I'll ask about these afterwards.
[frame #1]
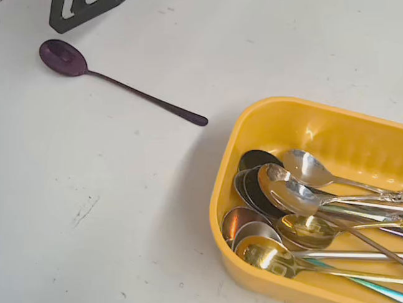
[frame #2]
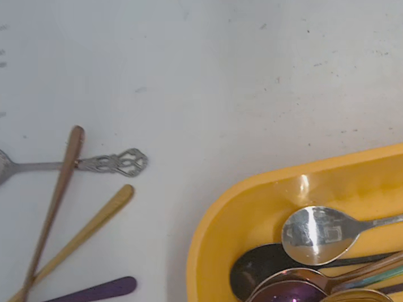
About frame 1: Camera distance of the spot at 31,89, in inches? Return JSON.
{"estimate_in": 18.7}
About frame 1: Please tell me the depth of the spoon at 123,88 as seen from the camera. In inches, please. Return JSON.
{"estimate_in": 18.7}
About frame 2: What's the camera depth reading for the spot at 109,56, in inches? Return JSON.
{"estimate_in": 13.5}
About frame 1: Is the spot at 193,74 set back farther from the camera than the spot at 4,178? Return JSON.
{"estimate": true}
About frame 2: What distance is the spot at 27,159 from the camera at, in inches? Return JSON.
{"estimate_in": 13.7}
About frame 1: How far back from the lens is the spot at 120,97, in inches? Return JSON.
{"estimate_in": 18.4}
